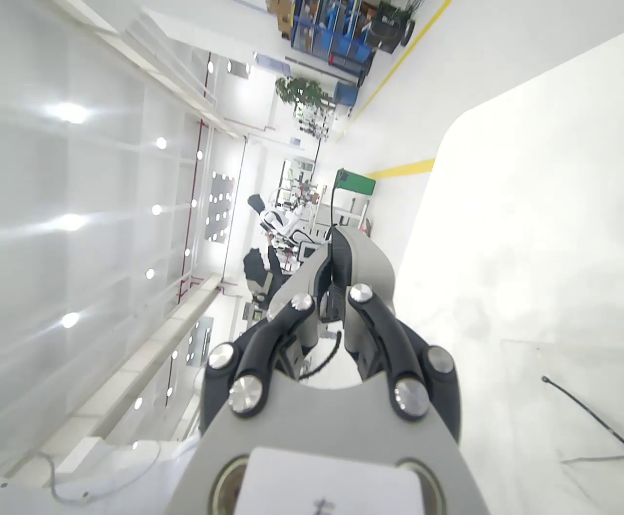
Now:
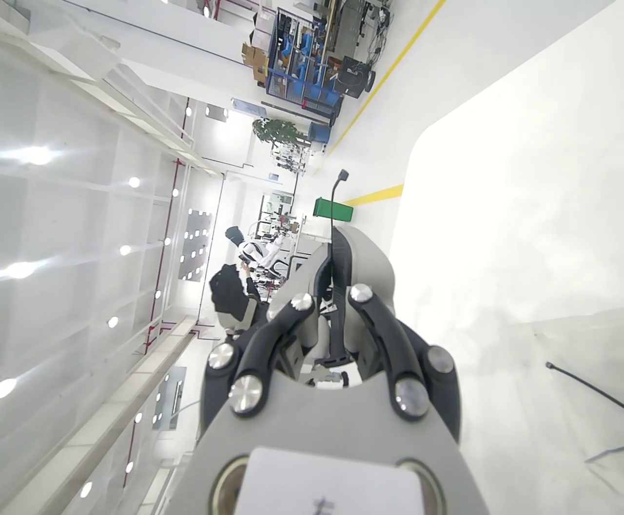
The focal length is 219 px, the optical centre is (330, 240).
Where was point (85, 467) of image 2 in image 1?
[135, 388]
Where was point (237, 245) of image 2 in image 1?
[258, 212]
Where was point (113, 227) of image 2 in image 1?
[145, 187]
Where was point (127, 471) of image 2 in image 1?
[168, 394]
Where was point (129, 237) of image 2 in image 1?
[159, 197]
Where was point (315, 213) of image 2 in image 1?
[335, 185]
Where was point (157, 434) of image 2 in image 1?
[190, 369]
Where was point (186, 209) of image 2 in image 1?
[210, 172]
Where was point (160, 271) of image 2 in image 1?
[188, 231]
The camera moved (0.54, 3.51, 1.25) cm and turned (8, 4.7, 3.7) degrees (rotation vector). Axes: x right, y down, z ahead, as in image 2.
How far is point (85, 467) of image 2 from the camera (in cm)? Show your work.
In image 1: (135, 388)
Lens distortion: too large to triangulate
Depth: about 348.7 cm
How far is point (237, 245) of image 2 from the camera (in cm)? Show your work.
In image 1: (258, 212)
Lens distortion: small
Without the rotation = (258, 212) rotated by (-8, -4.7, -3.7) degrees = (237, 248)
Disparity in y = 248 - 245 = 3 px, too small to triangulate
Depth: about 277.9 cm
